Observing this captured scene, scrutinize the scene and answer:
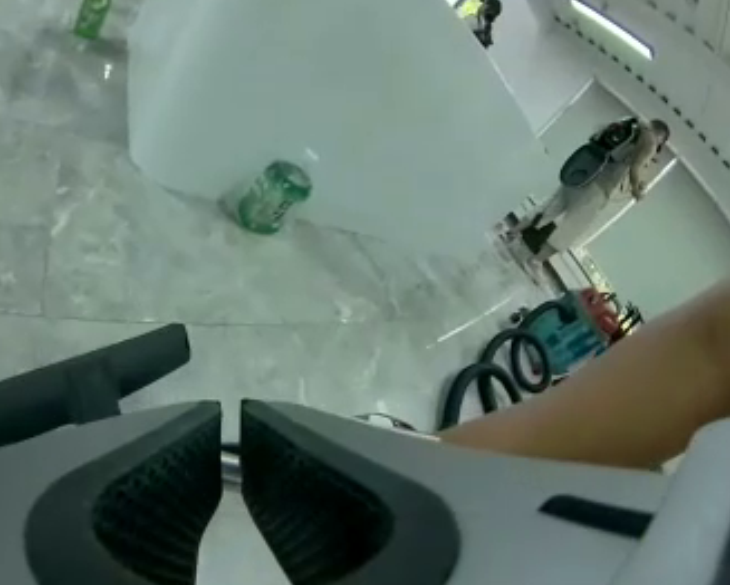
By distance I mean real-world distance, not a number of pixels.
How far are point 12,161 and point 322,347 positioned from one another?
2.145 feet

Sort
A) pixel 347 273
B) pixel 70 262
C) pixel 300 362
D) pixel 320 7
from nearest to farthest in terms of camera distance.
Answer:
pixel 70 262, pixel 320 7, pixel 300 362, pixel 347 273

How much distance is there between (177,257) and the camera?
495 mm

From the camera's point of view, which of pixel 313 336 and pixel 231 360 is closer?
pixel 231 360

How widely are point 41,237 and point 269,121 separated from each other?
43.3cm

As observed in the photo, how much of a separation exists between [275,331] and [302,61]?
18.34 inches

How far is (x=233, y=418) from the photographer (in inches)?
17.41

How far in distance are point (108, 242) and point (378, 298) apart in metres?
0.67

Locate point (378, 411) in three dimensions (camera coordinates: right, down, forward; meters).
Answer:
(0.033, 0.234, 0.685)

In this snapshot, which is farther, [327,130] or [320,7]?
[327,130]

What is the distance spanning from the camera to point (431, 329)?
3.500ft

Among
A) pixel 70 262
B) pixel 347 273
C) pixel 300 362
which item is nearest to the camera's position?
pixel 70 262

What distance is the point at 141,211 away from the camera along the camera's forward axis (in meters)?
0.48

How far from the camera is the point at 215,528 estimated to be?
35.6 centimetres

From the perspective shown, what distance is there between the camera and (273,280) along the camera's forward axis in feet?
2.13

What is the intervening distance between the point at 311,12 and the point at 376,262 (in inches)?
28.14

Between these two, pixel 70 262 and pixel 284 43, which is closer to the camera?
pixel 70 262

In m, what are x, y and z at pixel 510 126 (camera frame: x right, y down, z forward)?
(0.442, -0.452, 0.936)

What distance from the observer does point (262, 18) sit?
37.5cm

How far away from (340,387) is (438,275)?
0.85 metres

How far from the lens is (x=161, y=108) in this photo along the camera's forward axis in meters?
0.44

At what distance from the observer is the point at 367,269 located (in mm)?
966

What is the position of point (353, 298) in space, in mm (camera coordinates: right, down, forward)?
(-26, 14, 833)
